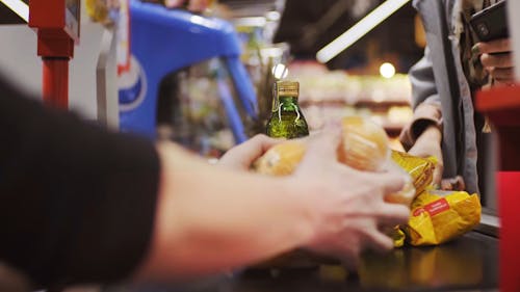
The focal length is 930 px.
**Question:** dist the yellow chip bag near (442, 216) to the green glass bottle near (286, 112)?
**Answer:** 35 cm

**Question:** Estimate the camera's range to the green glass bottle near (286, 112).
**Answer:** 178 cm

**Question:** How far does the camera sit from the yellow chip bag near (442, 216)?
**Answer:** 175 cm

